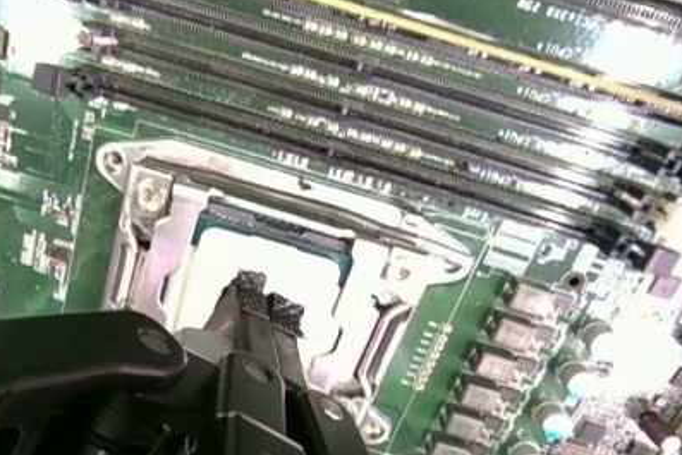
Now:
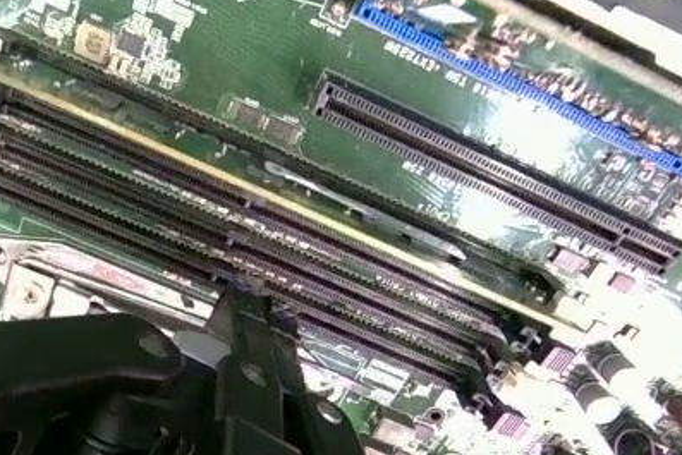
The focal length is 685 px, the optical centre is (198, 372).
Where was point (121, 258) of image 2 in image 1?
[234, 149]
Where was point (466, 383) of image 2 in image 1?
[608, 231]
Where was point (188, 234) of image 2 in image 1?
[301, 110]
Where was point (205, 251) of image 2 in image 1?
[318, 130]
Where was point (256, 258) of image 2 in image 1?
[374, 125]
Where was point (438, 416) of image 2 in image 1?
[577, 281]
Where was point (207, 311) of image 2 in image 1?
[325, 193]
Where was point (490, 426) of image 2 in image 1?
[641, 269]
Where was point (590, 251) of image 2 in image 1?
out of view
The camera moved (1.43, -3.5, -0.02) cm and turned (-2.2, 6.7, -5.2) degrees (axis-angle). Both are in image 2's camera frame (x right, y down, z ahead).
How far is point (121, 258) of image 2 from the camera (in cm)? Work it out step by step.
Same point in image 1: (234, 149)
Lens distortion: small
With the camera's turn undone = (234, 149) rotated by (2.2, -6.7, 5.2) degrees = (175, 120)
Disparity in y = 120 - 258 = -138 px
Pixels from centre = 120 - 372 = -252 px
Depth = (focal length × move down - pixels from centre × move ahead) / disparity = (685 × (-3.5) - (-252) × (-0.02)) / (-138) = (-2397.5 - 5.04) / (-138) = -2402.54 / (-138) = 17.4 cm
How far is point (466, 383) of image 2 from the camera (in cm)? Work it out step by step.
Same point in image 1: (608, 231)
Lens distortion: small
With the camera's turn undone = (608, 231) rotated by (2.2, -6.7, 5.2) degrees = (520, 245)
Disparity in y = 245 - 383 = -138 px
Pixels from centre = 245 - 372 = -127 px
Depth = (focal length × move down - pixels from centre × move ahead) / disparity = (685 × (-3.5) - (-127) × (-0.02)) / (-138) = (-2397.5 - 2.54) / (-138) = -2400.04 / (-138) = 17.4 cm
